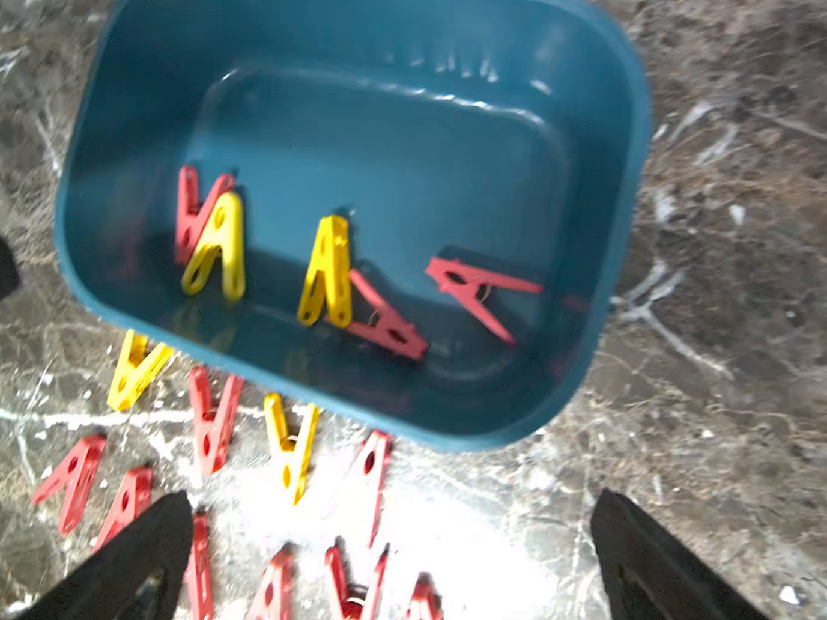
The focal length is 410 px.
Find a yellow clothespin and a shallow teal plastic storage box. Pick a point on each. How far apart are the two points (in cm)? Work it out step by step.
Yellow clothespin: pixel (137, 370), depth ≈ 24.2 cm
Shallow teal plastic storage box: pixel (437, 107), depth ≈ 22.1 cm
Gap in the image plane ≈ 22.4 cm
Depth gap = 24.2 − 22.1 = 2.1 cm
Distance = √(gap in the image plane² + depth gap²) = √(22.4² + 2.1²) = 22.5 cm
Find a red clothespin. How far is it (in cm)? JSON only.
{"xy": [77, 470], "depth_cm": 24.7}
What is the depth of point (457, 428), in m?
0.154
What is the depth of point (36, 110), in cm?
28.9
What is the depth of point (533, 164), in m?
0.208
